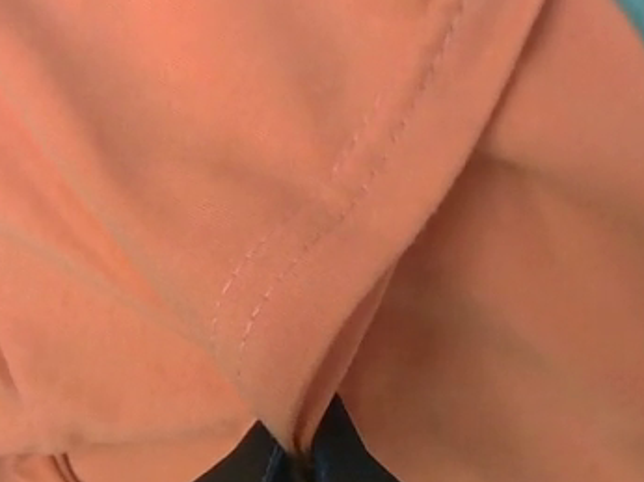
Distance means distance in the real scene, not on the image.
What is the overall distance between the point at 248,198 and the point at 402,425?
0.200 ft

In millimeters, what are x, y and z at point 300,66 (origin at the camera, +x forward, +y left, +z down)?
(142, 4, -33)

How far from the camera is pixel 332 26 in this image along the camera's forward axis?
14.0 centimetres

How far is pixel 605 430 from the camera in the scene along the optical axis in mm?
147

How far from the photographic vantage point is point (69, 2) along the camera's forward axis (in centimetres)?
15.3

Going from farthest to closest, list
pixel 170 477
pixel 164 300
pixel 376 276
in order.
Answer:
pixel 170 477 → pixel 164 300 → pixel 376 276

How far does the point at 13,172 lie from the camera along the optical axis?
0.161 metres

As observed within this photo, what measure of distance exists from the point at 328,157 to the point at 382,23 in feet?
0.085

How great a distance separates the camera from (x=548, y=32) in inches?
5.28

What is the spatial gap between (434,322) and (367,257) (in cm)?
2.9

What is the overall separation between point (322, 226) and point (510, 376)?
0.171ft

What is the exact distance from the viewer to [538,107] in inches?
5.30

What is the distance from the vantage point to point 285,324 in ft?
0.429

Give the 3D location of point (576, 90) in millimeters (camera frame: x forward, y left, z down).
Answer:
(134, -45, -27)

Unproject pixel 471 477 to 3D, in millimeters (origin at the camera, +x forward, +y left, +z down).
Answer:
(160, -33, 53)

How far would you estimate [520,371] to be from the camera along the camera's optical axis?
15.0cm

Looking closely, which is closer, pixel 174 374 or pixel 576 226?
pixel 576 226

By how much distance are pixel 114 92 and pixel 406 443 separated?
97 millimetres

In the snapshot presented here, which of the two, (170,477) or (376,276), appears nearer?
(376,276)

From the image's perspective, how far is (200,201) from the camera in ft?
0.477

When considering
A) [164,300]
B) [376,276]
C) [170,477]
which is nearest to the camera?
[376,276]

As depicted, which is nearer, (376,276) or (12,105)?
(376,276)

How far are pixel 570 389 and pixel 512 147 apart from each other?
0.051 meters
